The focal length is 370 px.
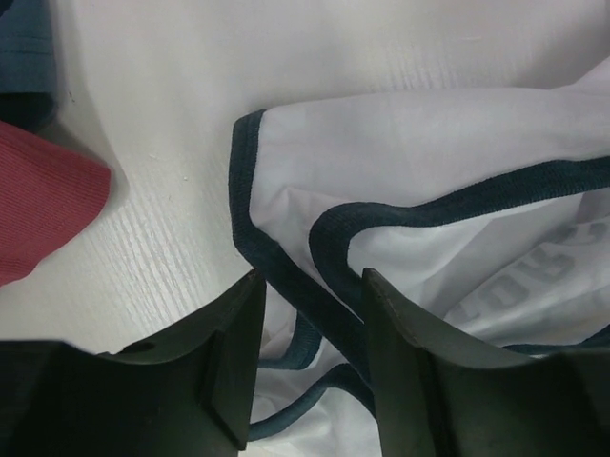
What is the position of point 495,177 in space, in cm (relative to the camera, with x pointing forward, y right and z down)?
(15.6, 7.8, -2.2)

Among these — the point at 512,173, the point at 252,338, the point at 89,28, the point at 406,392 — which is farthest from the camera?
the point at 89,28

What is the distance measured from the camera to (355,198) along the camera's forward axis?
161 millimetres

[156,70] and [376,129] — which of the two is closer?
[376,129]

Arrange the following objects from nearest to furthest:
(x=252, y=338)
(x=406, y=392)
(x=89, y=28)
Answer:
(x=406, y=392) < (x=252, y=338) < (x=89, y=28)

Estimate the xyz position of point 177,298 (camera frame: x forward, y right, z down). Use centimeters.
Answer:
(21.9, -7.8, 4.1)

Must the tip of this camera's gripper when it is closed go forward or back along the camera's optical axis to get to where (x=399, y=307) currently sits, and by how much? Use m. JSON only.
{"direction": "back", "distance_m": 0.049}

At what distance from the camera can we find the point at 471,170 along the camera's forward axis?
15.8 centimetres

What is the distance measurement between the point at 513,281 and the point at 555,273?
0.058 ft

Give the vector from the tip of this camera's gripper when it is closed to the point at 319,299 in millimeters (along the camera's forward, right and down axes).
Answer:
(0, 3, 9)

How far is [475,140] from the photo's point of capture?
158 millimetres

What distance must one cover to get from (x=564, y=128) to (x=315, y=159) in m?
0.104

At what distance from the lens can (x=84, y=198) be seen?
0.179m

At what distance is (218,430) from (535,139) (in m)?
0.158

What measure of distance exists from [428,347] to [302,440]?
171 mm

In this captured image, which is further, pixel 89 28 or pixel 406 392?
pixel 89 28

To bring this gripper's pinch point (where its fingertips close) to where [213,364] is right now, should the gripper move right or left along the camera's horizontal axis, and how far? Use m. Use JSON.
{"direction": "left", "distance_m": 0.020}

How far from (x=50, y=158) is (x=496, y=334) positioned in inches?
8.62

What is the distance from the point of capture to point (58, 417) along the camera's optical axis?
3.5cm

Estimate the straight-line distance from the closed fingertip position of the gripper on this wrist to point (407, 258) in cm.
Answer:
5.0

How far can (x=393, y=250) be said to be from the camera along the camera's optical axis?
6.65 inches

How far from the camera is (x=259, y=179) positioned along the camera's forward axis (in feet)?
0.522

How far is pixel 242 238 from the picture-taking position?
0.157 m

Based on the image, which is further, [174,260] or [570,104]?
[174,260]

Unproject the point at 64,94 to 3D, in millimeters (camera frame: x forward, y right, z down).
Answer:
(186, -124, -68)

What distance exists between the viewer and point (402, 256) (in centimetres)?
17.1

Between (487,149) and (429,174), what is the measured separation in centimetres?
2.6
